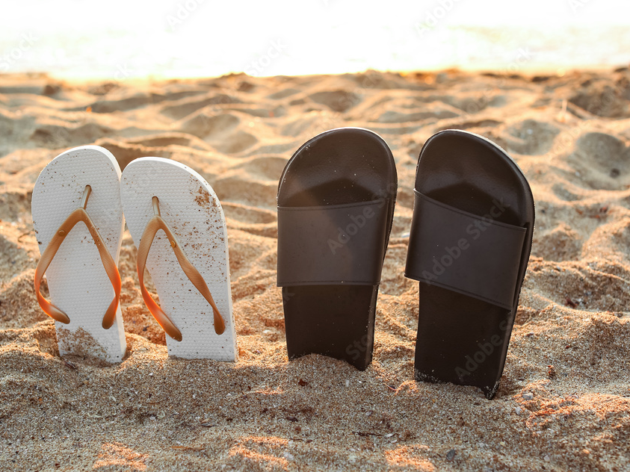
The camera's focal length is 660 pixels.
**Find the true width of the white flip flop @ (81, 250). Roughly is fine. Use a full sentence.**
To grasp the white flip flop @ (81, 250), the gripper must open about 8 centimeters.

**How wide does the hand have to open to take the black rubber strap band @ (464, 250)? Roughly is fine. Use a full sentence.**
Edge to edge, the black rubber strap band @ (464, 250) spans 9 centimeters.

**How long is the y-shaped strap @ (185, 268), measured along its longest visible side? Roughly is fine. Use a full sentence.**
The length of the y-shaped strap @ (185, 268) is about 14 centimeters.

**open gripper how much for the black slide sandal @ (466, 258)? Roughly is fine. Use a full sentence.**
The physical width of the black slide sandal @ (466, 258) comes out to 11 centimeters.

